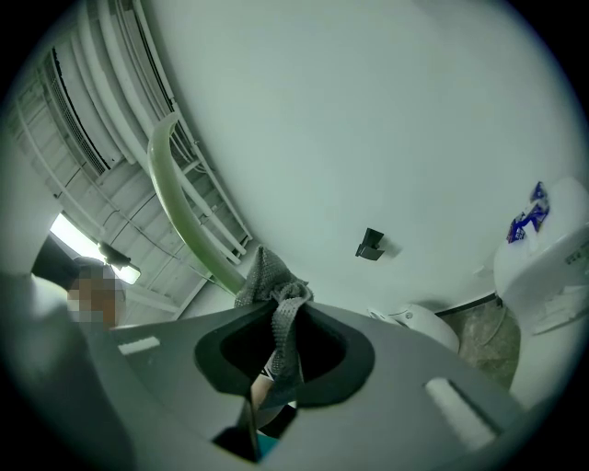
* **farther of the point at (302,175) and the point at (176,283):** point at (176,283)
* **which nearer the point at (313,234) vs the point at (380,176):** point at (380,176)
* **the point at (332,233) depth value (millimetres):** 951
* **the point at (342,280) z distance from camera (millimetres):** 1432
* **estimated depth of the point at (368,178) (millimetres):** 531
